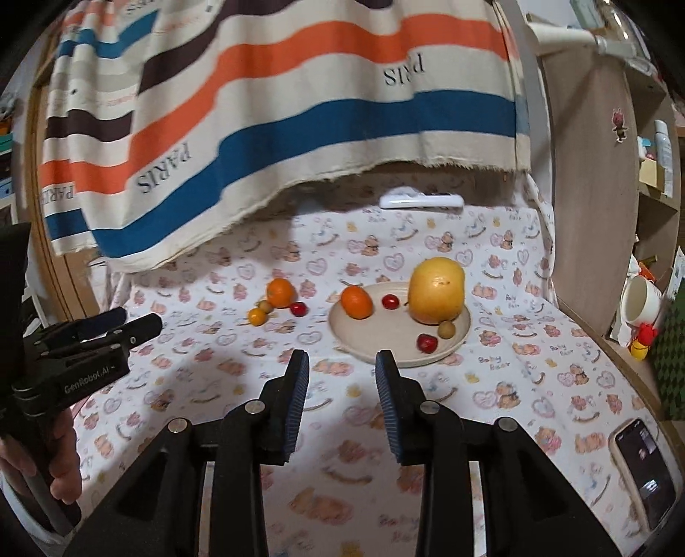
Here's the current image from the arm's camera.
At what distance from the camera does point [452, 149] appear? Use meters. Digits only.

0.310

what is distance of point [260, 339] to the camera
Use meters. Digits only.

0.364

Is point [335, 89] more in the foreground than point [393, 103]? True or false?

True

